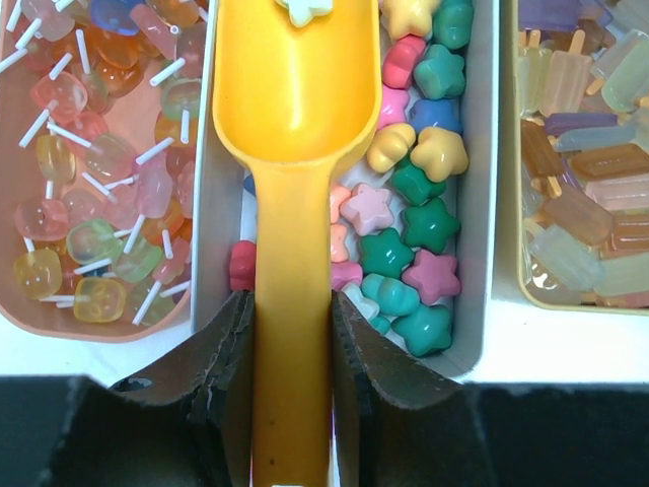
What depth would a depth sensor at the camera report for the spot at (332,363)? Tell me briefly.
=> Maybe 123 millimeters.
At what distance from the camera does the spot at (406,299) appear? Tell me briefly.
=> Somewhere near 182 millimeters.
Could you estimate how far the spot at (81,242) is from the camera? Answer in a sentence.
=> It's 199 millimeters away.
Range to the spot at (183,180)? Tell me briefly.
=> 182 millimeters.
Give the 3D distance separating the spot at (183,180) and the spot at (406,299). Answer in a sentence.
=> That's roughly 105 millimeters.
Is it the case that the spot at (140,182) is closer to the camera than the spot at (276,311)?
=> No.
